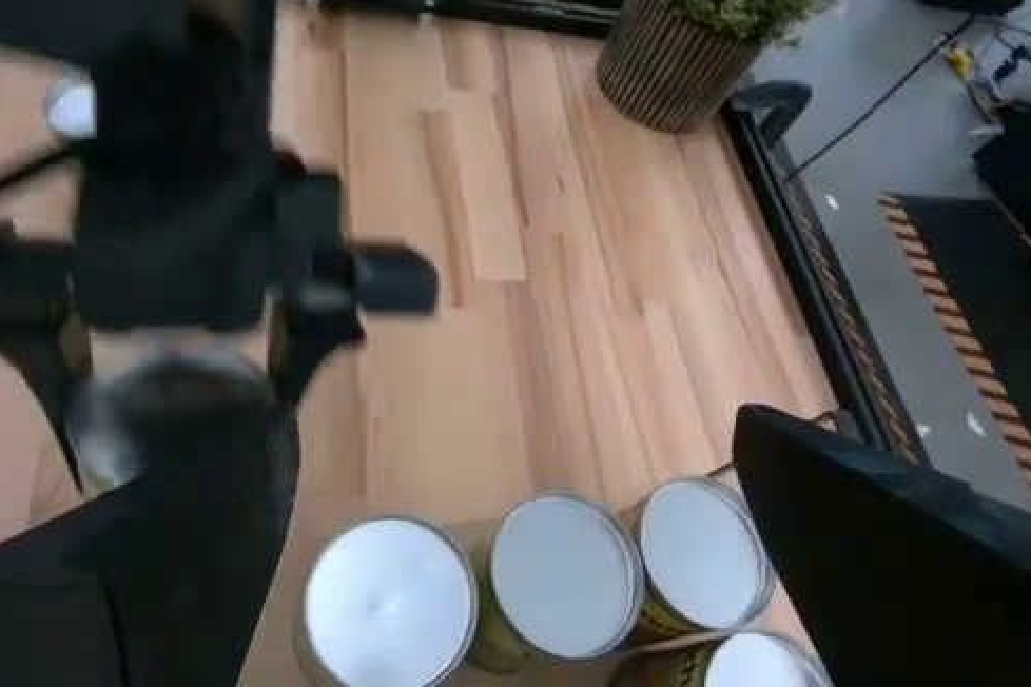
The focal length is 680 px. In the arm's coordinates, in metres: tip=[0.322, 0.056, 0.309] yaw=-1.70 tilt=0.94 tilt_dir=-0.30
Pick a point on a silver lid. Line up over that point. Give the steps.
Silver lid: pixel (705, 557)
Spot straight below the gripper: (380, 609)
Error right in the picture ≈ 0.145 m
Error up in the picture ≈ 0.029 m
Picture right, in the arm's axes = (cos(yaw), sin(yaw)) = (cos(-1.70), sin(-1.70)) = (-0.129, -0.992)
Picture up, in the arm's axes = (-sin(yaw), cos(yaw)) = (0.992, -0.129)
Move = error right * picture right + error up * picture up = 0.145 * (-0.129, -0.992) + 0.029 * (0.992, -0.129) = (0.010, -0.148) m
Goal = tip + move = (0.322, 0.056) + (0.010, -0.148) = (0.332, -0.092) m
Length of the move = sqrt(0.010^2 + (-0.148)^2) = 0.148 m
Lined up already (within 0.02 m)? 0.148 >= 0.02, so no
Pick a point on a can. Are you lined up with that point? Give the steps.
Can: pixel (386, 622)
Spot straight below the gripper: (380, 609)
Error right in the picture ≈ 0.003 m
Error up in the picture ≈ -0.004 m
Picture right, in the arm's axes = (cos(yaw), sin(yaw)) = (cos(-1.70), sin(-1.70)) = (-0.129, -0.992)
Picture up, in the arm's axes = (-sin(yaw), cos(yaw)) = (0.992, -0.129)
Move = error right * picture right + error up * picture up = 0.003 * (-0.129, -0.992) + (-0.004) * (0.992, -0.129) = (-0.004, -0.002) m
Goal = tip + move = (0.322, 0.056) + (-0.004, -0.002) = (0.318, 0.054) m
Length of the move = sqrt((-0.004)^2 + (-0.002)^2) = 0.004 m
Lined up (within 0.02 m)? 0.004 < 0.02, so yes
